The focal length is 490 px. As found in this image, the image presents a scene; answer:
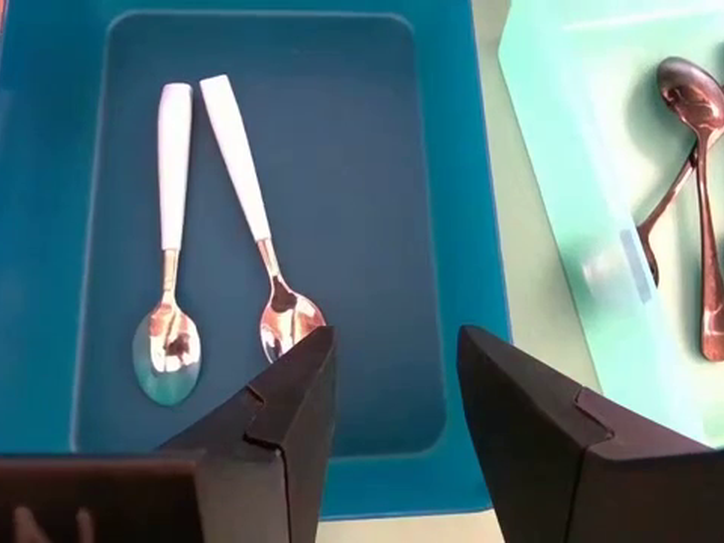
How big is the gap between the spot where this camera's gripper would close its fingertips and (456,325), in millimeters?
123

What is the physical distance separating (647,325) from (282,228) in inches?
6.44

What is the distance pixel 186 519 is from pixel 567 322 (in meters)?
0.236

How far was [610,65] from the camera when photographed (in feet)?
0.905

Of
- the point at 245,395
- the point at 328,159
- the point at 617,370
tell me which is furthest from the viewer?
the point at 328,159

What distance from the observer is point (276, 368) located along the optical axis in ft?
0.268

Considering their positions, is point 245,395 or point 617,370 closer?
point 245,395

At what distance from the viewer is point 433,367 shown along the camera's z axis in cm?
23.1

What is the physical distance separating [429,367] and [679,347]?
0.126m

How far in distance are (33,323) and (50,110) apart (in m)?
0.092

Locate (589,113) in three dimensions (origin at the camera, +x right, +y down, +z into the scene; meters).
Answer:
(0.097, -0.067, 0.207)

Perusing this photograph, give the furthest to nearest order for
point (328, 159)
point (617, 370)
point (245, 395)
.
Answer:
point (328, 159) > point (617, 370) > point (245, 395)

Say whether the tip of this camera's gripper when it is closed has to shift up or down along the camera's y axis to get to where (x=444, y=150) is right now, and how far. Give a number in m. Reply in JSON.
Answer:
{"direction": "up", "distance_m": 0.077}

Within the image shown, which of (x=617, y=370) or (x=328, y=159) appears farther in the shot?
(x=328, y=159)

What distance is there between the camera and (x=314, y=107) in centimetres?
25.9

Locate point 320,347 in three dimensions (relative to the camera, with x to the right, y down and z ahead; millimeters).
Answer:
(-8, 14, 91)

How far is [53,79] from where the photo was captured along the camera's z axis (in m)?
0.213

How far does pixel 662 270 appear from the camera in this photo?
250 millimetres

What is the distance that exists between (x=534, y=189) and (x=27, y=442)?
0.838 ft

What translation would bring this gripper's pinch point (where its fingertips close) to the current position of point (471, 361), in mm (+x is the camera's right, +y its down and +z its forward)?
(11, -1, -12)

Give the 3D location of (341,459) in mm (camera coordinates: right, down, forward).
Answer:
(-9, 84, 218)

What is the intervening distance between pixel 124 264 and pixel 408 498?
16.5cm

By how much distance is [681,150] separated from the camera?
0.266 m

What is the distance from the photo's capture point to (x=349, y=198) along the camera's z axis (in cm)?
24.8

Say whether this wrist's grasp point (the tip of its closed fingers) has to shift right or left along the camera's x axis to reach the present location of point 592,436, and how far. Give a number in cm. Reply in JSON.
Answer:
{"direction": "right", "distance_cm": 1.8}

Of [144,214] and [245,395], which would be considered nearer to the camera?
[245,395]

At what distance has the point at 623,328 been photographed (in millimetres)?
204
